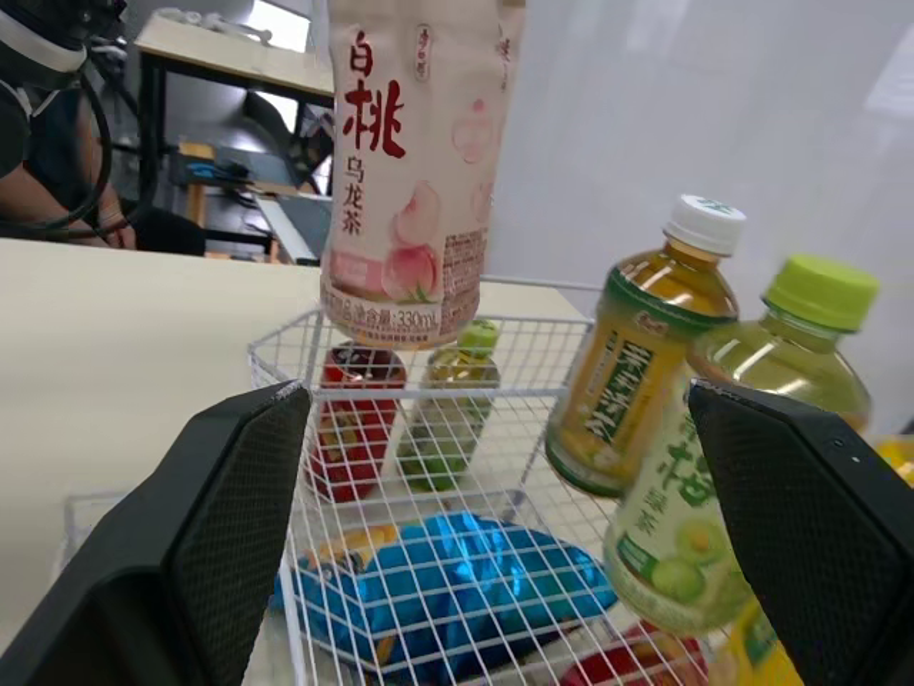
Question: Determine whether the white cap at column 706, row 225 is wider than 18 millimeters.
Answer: yes

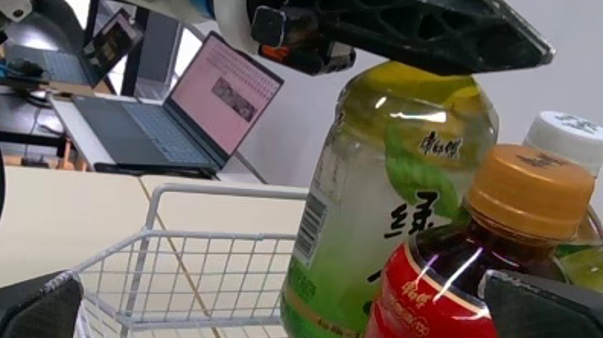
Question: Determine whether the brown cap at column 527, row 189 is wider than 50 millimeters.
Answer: no

